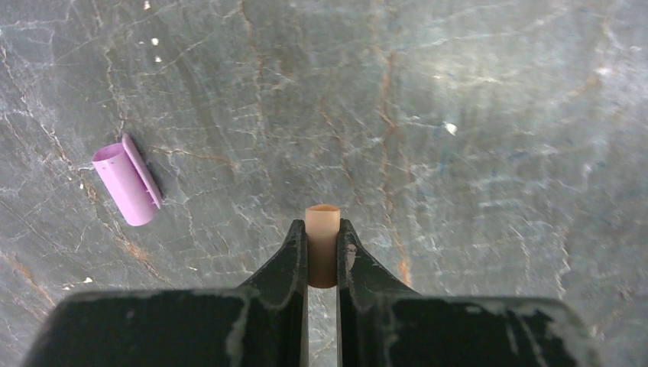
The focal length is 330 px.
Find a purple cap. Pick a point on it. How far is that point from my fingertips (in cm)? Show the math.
Where the fingertips would meet: at (324, 226), depth ≈ 14.9 cm
Purple cap: at (118, 162), depth ≈ 15.2 cm
Ahead = object depth - fingertip depth = 15.2 - 14.9 = 0.3 cm
Right of the fingertips ≈ -9.6 cm
Down from the fingertips ≈ -2.9 cm
Distance = sqrt(ahead^2 + right^2 + down^2) = sqrt(0.3^2 + (-9.6)^2 + (-2.9)^2) = 10.0 cm
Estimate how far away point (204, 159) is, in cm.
16.7
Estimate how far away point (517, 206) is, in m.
0.160
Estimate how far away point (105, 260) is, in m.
0.217
